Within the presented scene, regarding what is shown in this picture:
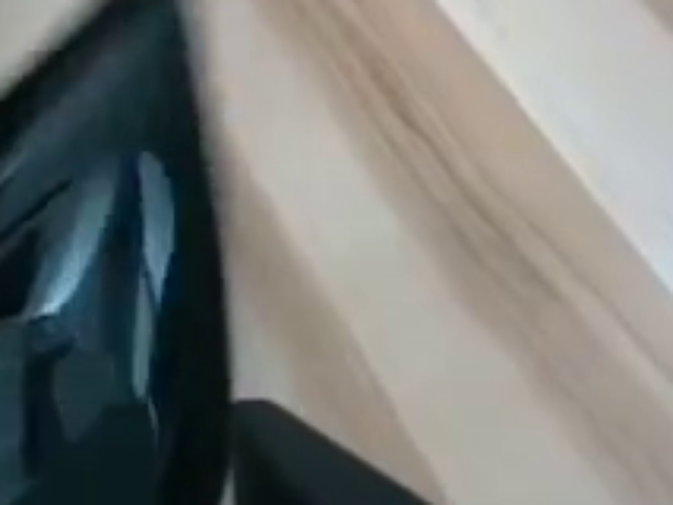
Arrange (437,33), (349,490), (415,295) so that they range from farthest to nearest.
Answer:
(437,33), (415,295), (349,490)

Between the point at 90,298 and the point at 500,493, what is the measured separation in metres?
0.055

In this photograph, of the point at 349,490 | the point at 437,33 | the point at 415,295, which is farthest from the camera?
the point at 437,33

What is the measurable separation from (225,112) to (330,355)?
0.134ft

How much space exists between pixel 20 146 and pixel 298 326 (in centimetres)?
4.7

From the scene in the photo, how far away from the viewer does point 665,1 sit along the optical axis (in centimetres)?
18.1

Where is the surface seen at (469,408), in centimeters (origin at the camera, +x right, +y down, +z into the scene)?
(1.5, 1.9, 12.9)

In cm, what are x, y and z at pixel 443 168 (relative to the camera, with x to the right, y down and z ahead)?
(1.4, -1.2, 15.1)

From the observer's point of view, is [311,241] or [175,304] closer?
[175,304]

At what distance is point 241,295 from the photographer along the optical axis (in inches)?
5.16

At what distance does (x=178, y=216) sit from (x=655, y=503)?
0.221 ft

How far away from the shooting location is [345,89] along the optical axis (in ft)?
0.510

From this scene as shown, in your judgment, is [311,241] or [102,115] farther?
[311,241]

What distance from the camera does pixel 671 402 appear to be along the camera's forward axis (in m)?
0.136

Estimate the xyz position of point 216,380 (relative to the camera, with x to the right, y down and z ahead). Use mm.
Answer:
(-12, 13, 102)

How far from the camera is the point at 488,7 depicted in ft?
0.565

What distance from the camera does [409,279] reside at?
0.454 ft

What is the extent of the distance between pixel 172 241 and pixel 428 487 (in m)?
0.045

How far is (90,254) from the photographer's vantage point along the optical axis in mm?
97

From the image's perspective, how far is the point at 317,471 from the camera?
0.088 metres

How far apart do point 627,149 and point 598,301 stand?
0.092 feet

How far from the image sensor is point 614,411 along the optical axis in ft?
0.438
